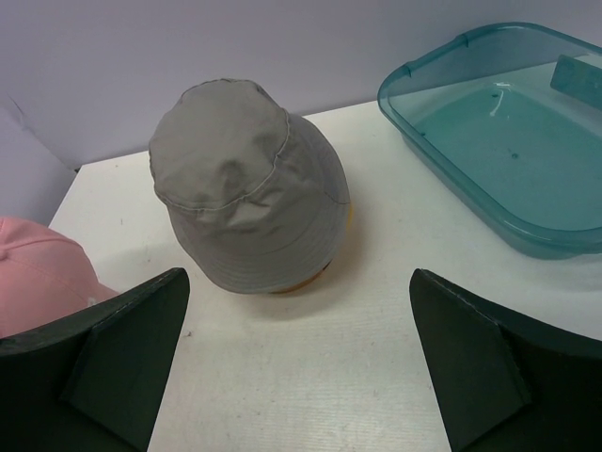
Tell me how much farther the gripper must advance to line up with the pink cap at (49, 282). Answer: Still 10.9cm.
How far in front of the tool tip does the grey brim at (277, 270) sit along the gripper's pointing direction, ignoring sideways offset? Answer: 13.6cm more.
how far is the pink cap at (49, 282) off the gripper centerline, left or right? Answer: Roughly 24.4cm to the left.
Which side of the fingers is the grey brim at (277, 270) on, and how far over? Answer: From here, 2.1cm to the left.
